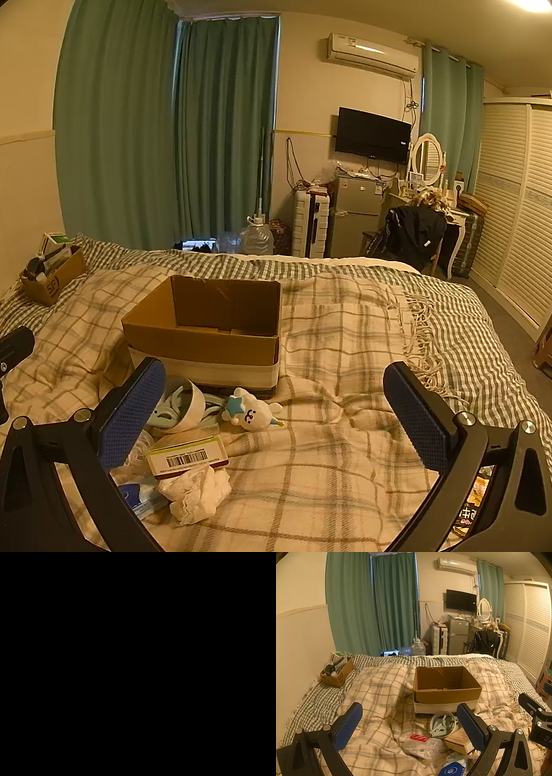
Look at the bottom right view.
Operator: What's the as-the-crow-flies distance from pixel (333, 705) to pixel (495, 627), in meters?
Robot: About 1.986 meters.
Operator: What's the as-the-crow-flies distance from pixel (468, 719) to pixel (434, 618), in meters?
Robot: About 2.496 meters.
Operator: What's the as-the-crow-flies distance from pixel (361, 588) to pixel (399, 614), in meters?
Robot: About 1.053 meters.
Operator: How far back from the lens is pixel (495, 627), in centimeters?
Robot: About 131.8 centimeters from the camera.
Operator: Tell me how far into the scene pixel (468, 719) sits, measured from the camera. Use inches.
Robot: Pixel (468, 719) sits about 3.1 inches away.
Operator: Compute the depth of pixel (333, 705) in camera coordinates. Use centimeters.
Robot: I'd say 43.2 centimeters.
